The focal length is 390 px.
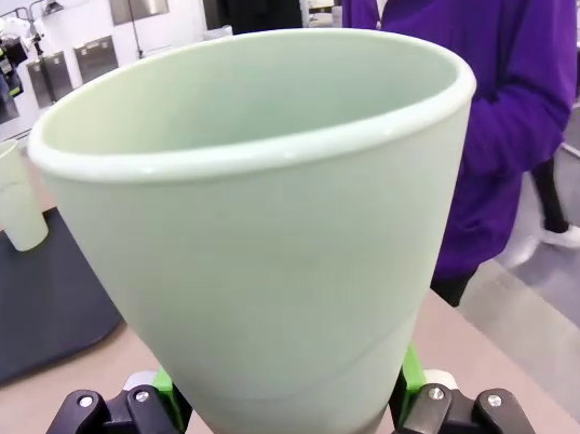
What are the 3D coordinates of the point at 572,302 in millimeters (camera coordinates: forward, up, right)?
(1401, -372, 1264)

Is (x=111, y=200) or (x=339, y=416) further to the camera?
(x=339, y=416)

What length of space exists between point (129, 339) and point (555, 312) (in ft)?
5.325

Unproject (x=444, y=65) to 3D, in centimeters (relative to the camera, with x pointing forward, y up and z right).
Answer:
(7.1, 3.1, 3.1)

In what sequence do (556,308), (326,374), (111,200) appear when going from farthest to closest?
(556,308) > (326,374) > (111,200)

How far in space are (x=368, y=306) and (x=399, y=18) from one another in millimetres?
551

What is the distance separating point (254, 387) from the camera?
0.074 metres

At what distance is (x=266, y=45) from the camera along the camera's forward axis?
0.348 feet

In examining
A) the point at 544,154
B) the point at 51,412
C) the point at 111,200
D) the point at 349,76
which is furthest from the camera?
the point at 544,154

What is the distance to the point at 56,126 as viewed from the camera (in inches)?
2.79

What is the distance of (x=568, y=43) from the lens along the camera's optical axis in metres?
0.383

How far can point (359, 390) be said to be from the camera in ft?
0.278

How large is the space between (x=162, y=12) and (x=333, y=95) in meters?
4.344

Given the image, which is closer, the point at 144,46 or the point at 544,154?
the point at 544,154

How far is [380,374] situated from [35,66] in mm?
4259

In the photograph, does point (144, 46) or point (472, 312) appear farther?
point (144, 46)

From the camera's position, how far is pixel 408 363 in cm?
11.2

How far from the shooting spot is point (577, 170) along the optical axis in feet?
7.605

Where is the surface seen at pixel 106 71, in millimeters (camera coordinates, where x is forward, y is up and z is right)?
(3618, 1536, -1918)

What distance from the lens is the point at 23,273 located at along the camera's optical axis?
0.464 meters

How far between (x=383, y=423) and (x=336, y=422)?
0.725 ft

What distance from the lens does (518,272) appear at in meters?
1.607
